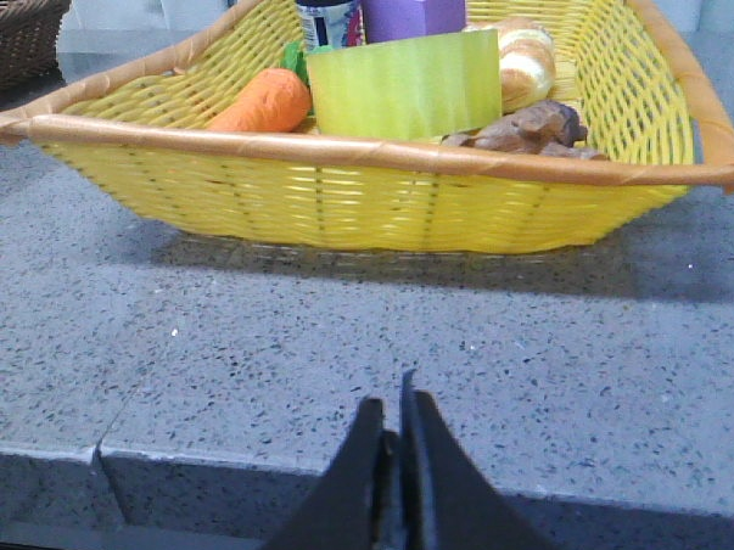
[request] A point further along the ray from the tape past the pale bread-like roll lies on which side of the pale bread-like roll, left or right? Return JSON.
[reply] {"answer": "right"}
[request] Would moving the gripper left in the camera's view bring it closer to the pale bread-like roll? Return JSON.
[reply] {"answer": "no"}
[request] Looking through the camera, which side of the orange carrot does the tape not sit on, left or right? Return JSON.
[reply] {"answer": "left"}
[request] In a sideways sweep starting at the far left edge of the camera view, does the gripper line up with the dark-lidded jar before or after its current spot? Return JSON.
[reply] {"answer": "before"}
